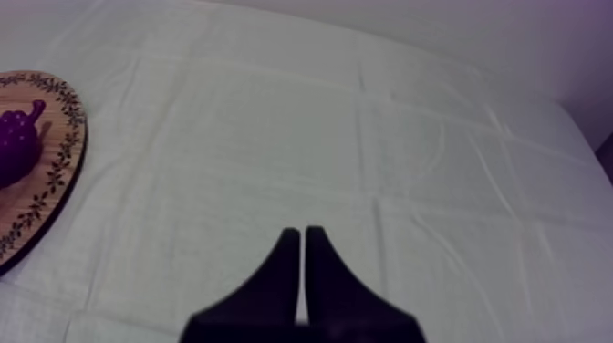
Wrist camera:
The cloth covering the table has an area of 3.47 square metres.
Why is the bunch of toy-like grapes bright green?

The bunch of grapes is actually purple, not green.

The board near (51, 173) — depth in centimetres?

27.4

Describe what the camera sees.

A creased, pale cloth covers most of the view. At the left edge, a round wooden board with a dark leafy border holds a purple bunch of grapes that looks like a toy. Two dark gripper fingers reach in from the bottom.

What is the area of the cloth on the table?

3.47 square metres

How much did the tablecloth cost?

The photo can't show its price.

